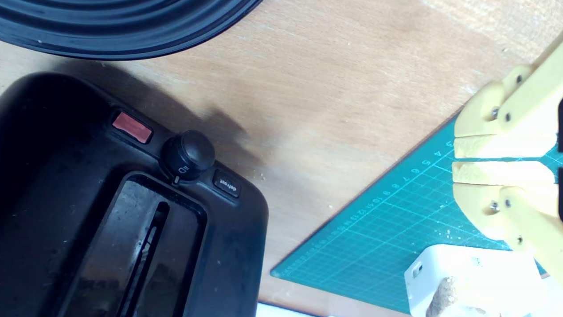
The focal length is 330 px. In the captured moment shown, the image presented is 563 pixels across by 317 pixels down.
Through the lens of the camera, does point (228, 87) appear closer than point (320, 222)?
Yes

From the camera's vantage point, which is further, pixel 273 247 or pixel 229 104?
pixel 273 247

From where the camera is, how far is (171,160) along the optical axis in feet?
0.79

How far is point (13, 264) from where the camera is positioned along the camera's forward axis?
0.523ft

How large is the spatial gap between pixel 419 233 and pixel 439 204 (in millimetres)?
61

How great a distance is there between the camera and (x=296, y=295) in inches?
23.95

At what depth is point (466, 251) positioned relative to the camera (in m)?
0.41

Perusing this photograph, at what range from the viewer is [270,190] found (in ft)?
1.24

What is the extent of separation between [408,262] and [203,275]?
328 mm

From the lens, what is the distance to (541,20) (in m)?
0.21

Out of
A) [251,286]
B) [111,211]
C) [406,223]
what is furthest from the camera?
[406,223]

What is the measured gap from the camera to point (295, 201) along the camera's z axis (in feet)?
1.28

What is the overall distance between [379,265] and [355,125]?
0.27 m

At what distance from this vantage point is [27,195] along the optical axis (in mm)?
177

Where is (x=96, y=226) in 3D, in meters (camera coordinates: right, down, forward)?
(-0.107, 0.040, 0.193)

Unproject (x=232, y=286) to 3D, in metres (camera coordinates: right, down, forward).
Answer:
(-0.036, 0.095, 0.247)

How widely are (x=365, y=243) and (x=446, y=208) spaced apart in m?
0.12

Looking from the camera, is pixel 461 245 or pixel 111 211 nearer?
pixel 111 211

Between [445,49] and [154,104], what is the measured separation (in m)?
0.23

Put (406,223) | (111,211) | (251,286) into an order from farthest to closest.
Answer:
(406,223) → (251,286) → (111,211)

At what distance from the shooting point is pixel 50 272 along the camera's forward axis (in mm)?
168

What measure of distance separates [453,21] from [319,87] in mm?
97

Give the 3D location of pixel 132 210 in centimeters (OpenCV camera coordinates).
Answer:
(-9.6, 3.3, 21.3)
